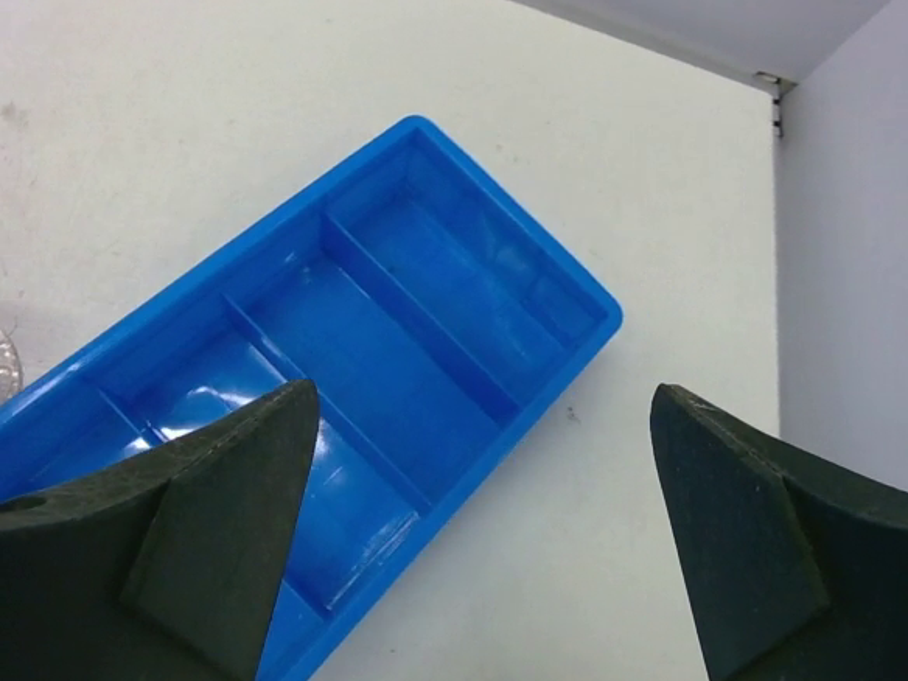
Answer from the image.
How much do the fingers need to go left or right to get in line with the blue bin at (398, 224) in cm? -> Left: 7.0 cm.
Tool tip moves 20 cm along its heading. Still short of the blue bin at (398, 224) afterwards? -> Yes.
